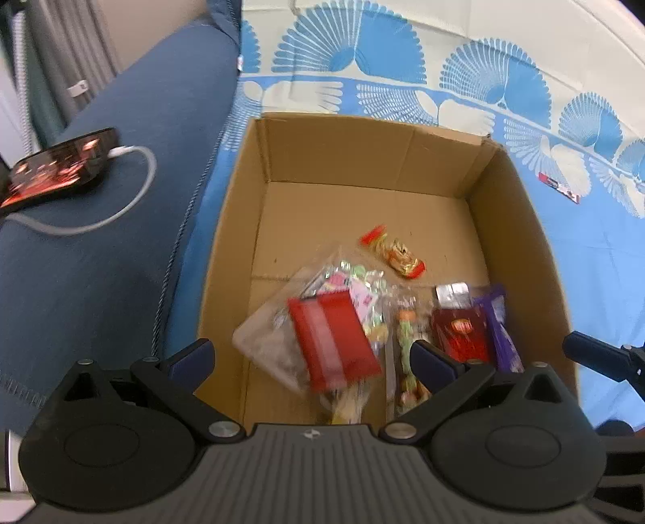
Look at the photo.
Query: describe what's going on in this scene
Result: a black gripper is held over an open box with a handful of colourful packets and wrapped sweets inside. the box sits on a blue and white cloth with a fan-like pattern. off to the left, a phone with a white cable plugged in rests on dark blue fabric.
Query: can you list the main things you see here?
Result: cardboard box, wrapped snacks, patterned cloth, phone with cable, gripper
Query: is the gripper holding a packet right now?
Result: no, there's nothing between its fingers.
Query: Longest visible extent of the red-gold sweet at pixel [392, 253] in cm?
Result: 7.6 centimetres
